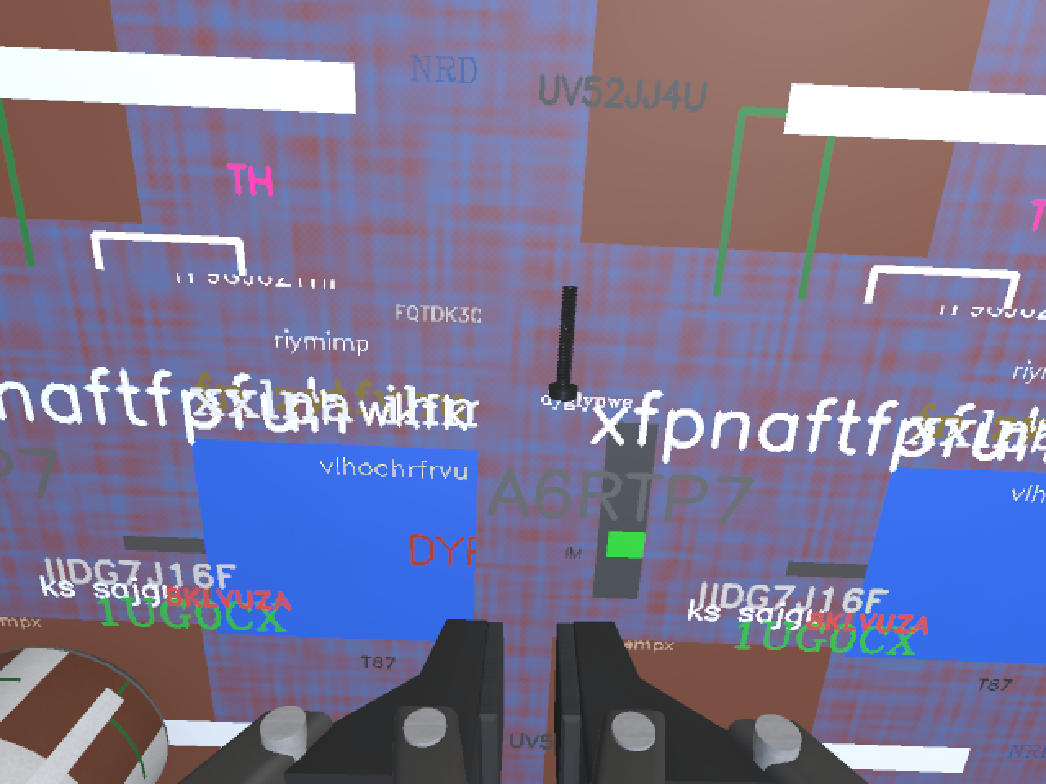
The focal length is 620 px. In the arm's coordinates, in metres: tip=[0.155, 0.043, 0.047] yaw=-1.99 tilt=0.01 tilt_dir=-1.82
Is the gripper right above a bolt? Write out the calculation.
Bolt: pixel (566, 348)
Spot straight below the gripper: (527, 441)
Gap right in the image ≈ 0.010 m
Gap up in the image ≈ 0.027 m
Image right, in the arm's axes = (cos(yaw), sin(yaw)) = (cos(-1.99), sin(-1.99)) = (-0.407, -0.913)
Image up, in the arm's axes = (-sin(yaw), cos(yaw)) = (0.913, -0.407)
Move = gap right · image right + gap up · image up = 0.010 · (-0.407, -0.913) + 0.027 · (0.913, -0.407) = (0.021, -0.020) m
New position = tip + move = (0.155, 0.043) + (0.021, -0.020) = (0.176, 0.023) m
Distance to move = √(0.021² + (-0.020)²) = 0.029 m
Lined up (within 0.02 m)? 0.029 ≥ 0.02, so no
